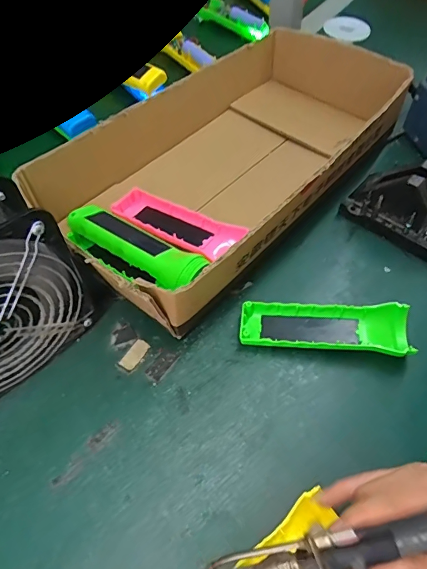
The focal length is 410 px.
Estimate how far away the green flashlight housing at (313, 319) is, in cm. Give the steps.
Edges: (239, 328), (406, 330)
Physical size ~ 15.6 cm
Size in the image = sqrt((406 - 239)**2 + (330 - 328)**2) = 167 px
Distance = focal length * physical size / size in the image = 410 * 15.6 / 167 = 38.3 cm
